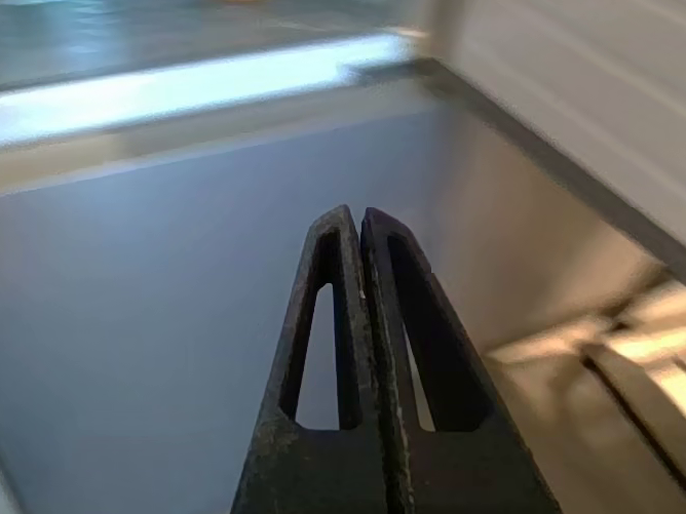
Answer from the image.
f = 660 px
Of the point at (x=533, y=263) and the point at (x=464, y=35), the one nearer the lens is the point at (x=464, y=35).
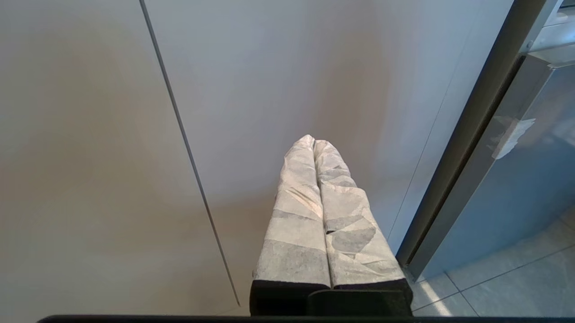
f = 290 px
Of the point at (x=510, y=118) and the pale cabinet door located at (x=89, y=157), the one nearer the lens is the pale cabinet door located at (x=89, y=157).
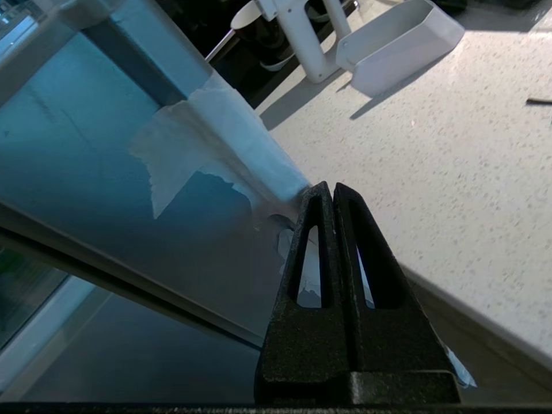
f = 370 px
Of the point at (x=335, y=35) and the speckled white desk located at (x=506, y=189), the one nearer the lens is the speckled white desk located at (x=506, y=189).
